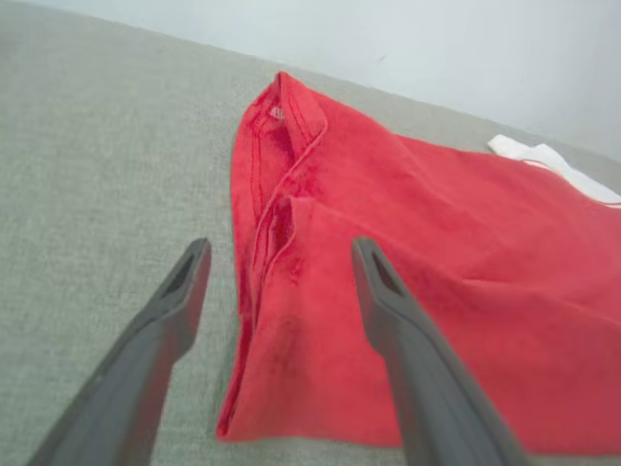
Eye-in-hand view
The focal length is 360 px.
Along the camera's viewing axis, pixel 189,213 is 18.3 centimeters out.
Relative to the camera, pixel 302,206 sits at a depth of 17.0 centimeters.
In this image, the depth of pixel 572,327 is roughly 20.0 centimeters.
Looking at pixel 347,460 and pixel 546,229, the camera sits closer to pixel 347,460.
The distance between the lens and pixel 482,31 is 58.9 centimeters.
